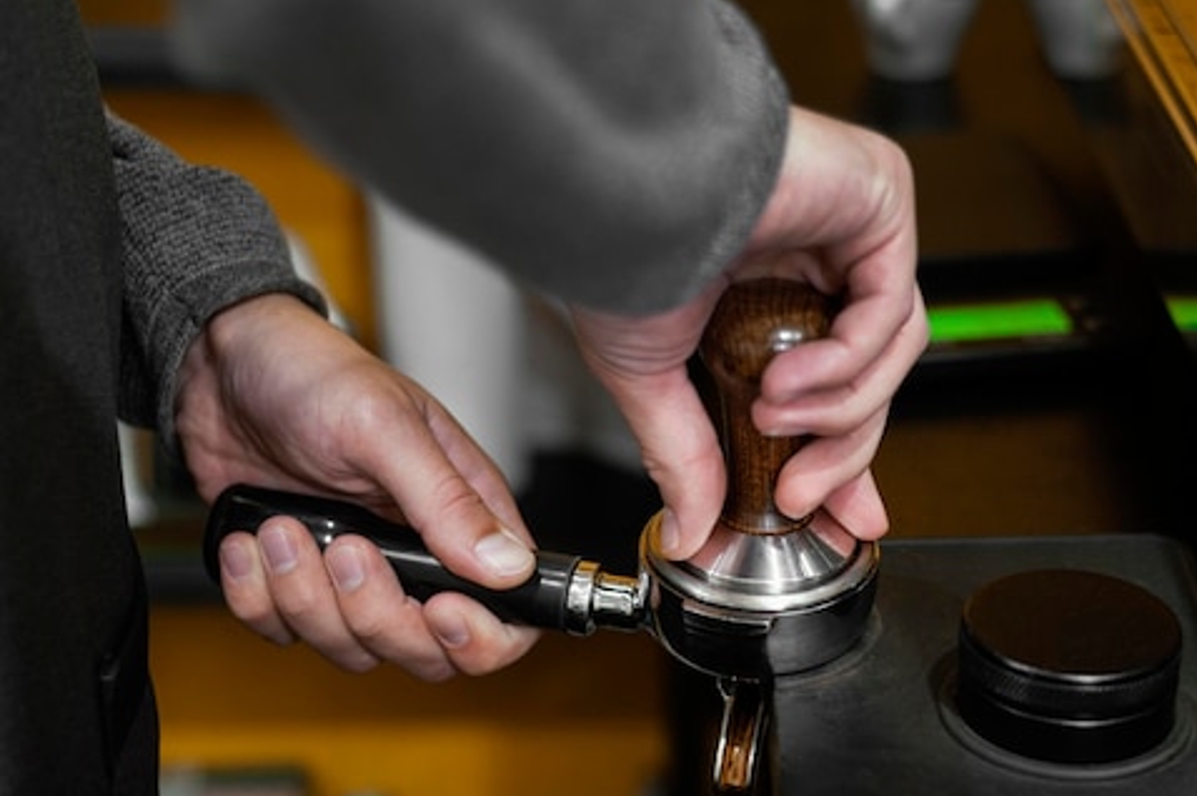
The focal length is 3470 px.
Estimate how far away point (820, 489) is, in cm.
98.4
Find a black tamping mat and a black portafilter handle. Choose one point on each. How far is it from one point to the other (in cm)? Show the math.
Black tamping mat: at (972, 762), depth ≈ 98.2 cm
Black portafilter handle: at (429, 576), depth ≈ 108.0 cm
Offset in the image plane ≈ 17.1 cm
Depth offset = 108.0 - 98.2 = 9.8 cm
Straight-line distance = √(offset in the image plane² + depth offset²) = √(17.1² + 9.8²) = 19.7 cm
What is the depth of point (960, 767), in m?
0.980
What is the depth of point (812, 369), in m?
0.948
